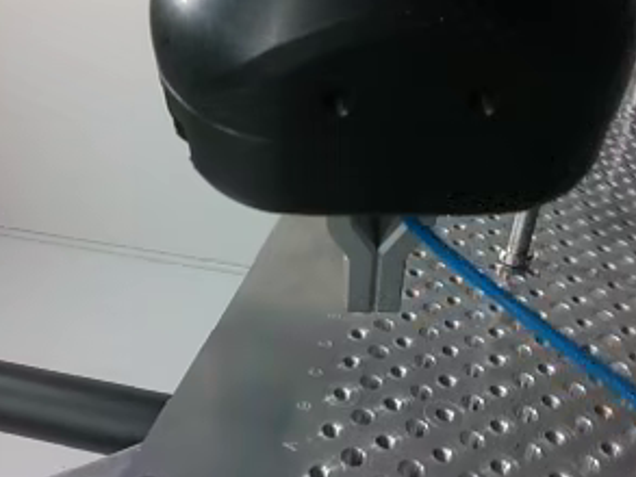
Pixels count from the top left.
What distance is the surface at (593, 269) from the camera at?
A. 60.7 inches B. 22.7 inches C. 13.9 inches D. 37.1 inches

C

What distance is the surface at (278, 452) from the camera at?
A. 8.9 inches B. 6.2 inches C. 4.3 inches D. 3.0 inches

A

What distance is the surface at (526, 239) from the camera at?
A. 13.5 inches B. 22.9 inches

A

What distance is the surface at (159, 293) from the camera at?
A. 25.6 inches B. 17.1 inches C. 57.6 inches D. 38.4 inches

C

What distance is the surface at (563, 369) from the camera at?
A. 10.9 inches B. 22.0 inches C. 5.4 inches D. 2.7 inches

A

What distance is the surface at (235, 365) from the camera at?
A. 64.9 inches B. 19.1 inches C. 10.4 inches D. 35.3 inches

C

